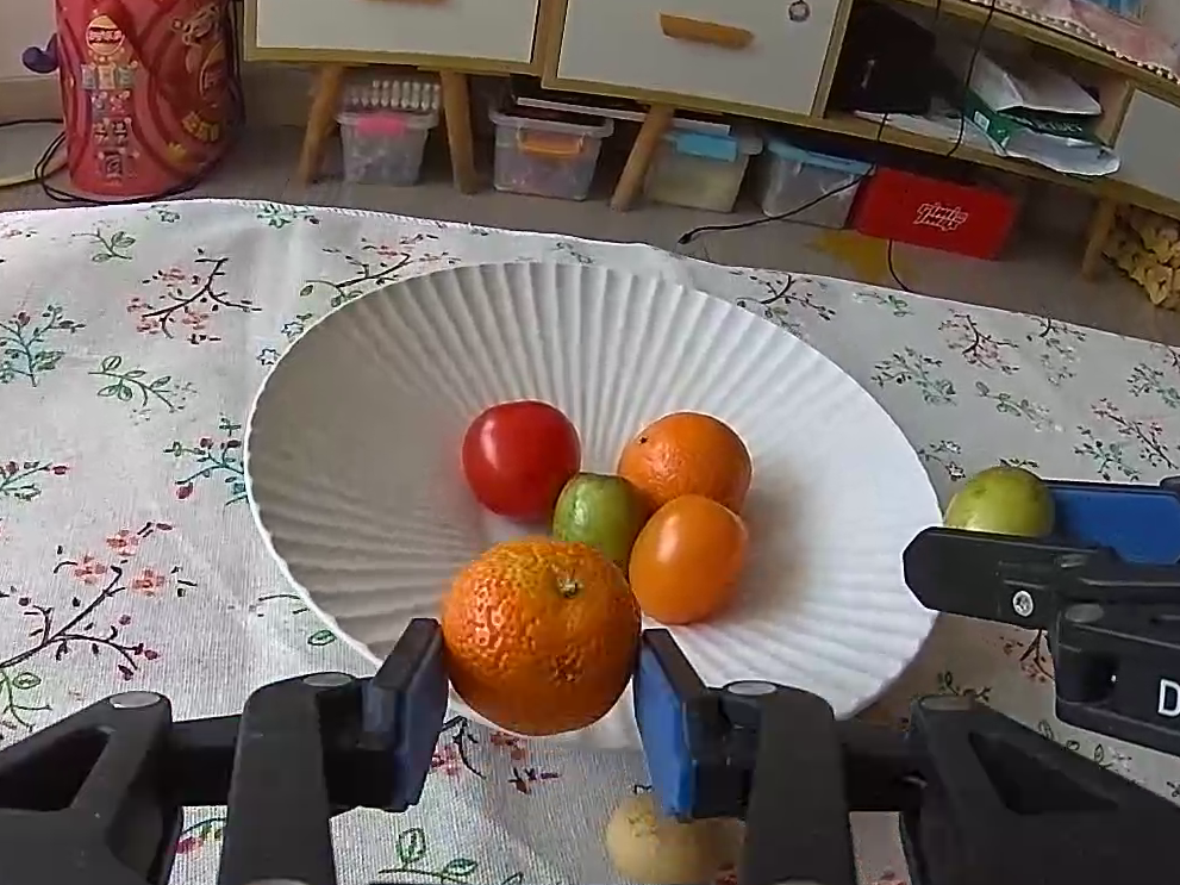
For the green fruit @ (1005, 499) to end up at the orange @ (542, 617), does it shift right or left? Left.
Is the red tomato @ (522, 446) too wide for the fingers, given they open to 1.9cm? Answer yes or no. Yes.
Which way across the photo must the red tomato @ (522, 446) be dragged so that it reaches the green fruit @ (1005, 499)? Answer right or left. Right.
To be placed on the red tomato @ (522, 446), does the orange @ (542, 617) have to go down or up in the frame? Up.
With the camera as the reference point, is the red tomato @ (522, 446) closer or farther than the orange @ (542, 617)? Farther.
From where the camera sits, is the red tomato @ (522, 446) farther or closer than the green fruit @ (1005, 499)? Farther.
